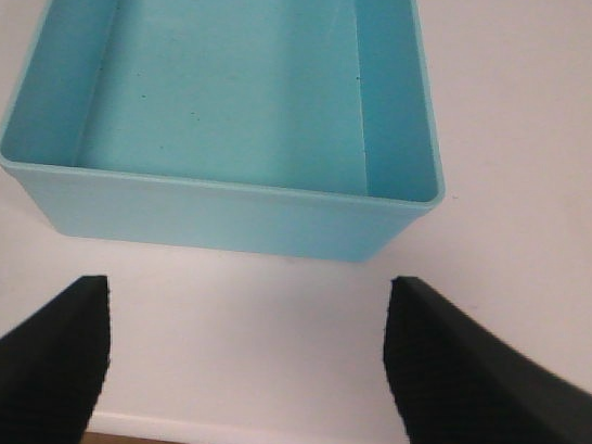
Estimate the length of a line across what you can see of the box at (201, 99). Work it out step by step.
Real span ≈ 23.5 cm
Endpoints: (15, 99), (428, 99)
Span in the image = 428 - 15 = 413 px
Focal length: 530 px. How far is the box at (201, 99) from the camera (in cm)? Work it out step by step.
Depth = focal length × real span / span in the image = 530 × 23.5 / 413 = 30.2 cm
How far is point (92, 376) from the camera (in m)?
0.105
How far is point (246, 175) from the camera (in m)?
0.389
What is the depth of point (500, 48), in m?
0.497
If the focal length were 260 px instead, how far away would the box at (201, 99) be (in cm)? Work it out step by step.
Depth = focal length × real span / span in the image = 260 × 23.5 / 413 = 14.8 cm
